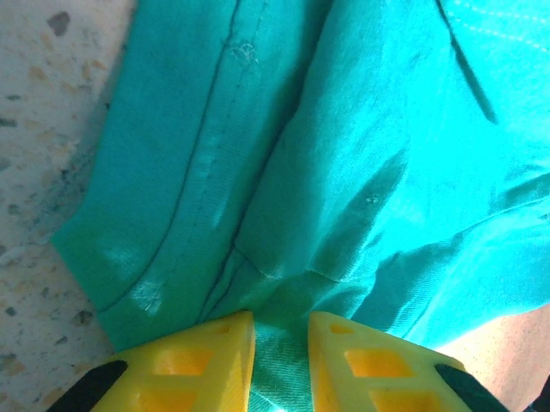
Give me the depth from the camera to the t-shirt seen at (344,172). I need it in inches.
Somewhere near 3.5 inches.
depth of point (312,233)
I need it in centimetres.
Its depth is about 8.8 centimetres.
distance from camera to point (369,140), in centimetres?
It's about 9.2 centimetres away.
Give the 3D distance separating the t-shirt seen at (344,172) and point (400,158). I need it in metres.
0.024 metres
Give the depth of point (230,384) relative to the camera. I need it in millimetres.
The depth is 62 millimetres.
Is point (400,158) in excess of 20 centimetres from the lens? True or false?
false
